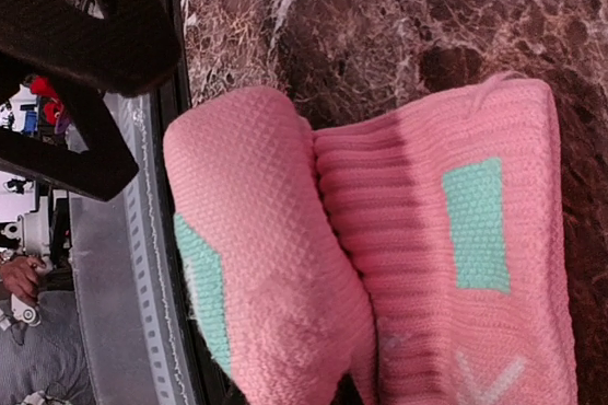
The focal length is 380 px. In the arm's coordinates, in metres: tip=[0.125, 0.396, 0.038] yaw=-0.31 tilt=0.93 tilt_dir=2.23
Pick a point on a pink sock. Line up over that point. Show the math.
Pink sock: pixel (440, 189)
Spot straight below the gripper: (384, 344)
Error right in the picture ≈ 0.024 m
Error up in the picture ≈ 0.042 m
Picture right, in the arm's axes = (cos(yaw), sin(yaw)) = (cos(-0.31), sin(-0.31)) = (0.952, -0.305)
Picture up, in the arm's axes = (-sin(yaw), cos(yaw)) = (0.305, 0.952)
Move = error right × picture right + error up × picture up = 0.024 × (0.952, -0.305) + 0.042 × (0.305, 0.952) = (0.036, 0.033) m
Goal = tip + move = (0.125, 0.396) + (0.036, 0.033) = (0.161, 0.429) m
Length of the move = √(0.036² + 0.033²) = 0.049 m
Lined up already (within 0.02 m)? 0.049 ≥ 0.02, so no
